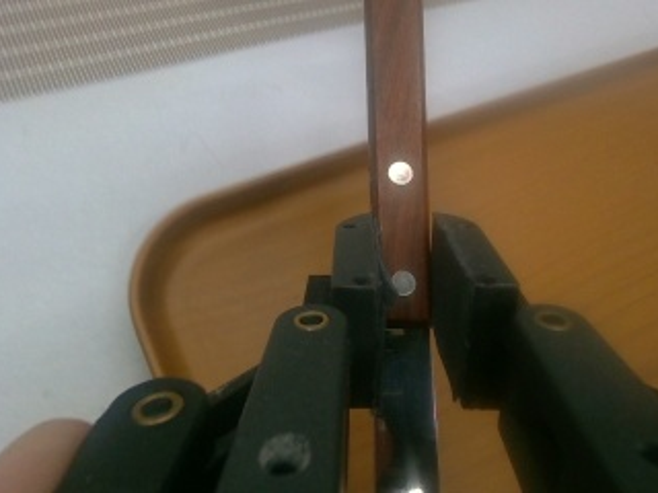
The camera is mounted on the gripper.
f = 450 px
Q1. Depth estimate for the wooden-handled knife seen at column 399, row 175, please.
A1. 4.0 inches.

Q2. Camera-to-spot at pixel column 545, row 194 range?
A2. 7.6 inches.

Q3. Please verify whether the lens is less than 20 inches from the spot at pixel column 574, row 146.
A3. Yes.

Q4. Is the spot at pixel column 23, row 29 or the spot at pixel column 439, row 226 the nearer one?
A4. The spot at pixel column 439, row 226.

Q5. Find the distance between the spot at pixel column 613, row 194 and the camera.
A5. 7.8 inches.

Q6. Judge whether the spot at pixel column 147, row 212 lies more than 3 inches away from the camera.
A6. Yes.

Q7. Please estimate how far the spot at pixel column 488, row 245 lies from the wooden-handled knife seen at column 399, row 175.
A7. 1.0 inches.

Q8. At what distance from the camera does the spot at pixel column 488, row 245 appear?
A8. 3.5 inches.

